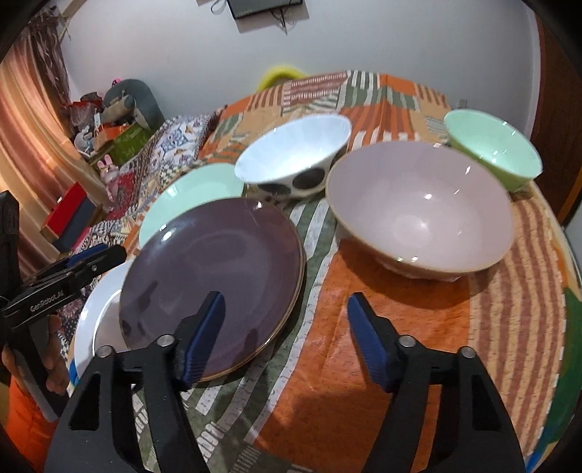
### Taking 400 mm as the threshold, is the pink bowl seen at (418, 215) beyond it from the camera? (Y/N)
N

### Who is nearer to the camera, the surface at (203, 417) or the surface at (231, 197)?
the surface at (203, 417)

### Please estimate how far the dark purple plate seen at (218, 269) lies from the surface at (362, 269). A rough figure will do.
129 mm

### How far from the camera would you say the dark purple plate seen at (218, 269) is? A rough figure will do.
206 mm

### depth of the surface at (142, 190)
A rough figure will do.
635 mm

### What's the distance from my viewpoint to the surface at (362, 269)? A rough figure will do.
163 mm

